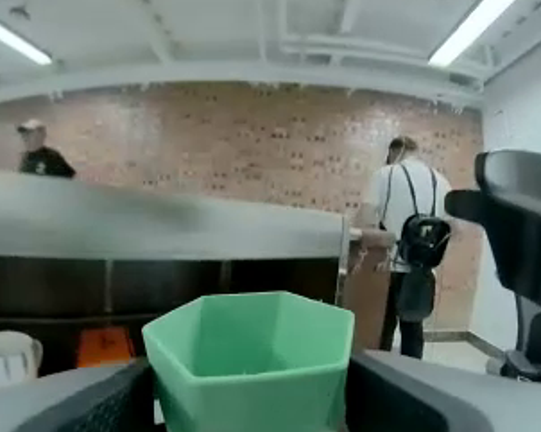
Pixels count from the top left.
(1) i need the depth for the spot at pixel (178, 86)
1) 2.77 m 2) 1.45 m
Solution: 1)
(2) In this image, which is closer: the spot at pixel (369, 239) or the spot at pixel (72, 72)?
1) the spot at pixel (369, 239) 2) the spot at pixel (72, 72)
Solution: 1)
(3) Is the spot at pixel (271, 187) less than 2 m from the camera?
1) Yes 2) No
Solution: 2)
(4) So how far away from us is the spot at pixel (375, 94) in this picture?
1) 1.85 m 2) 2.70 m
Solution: 2)
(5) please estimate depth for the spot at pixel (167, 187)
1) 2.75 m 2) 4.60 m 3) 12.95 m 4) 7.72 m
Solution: 1)
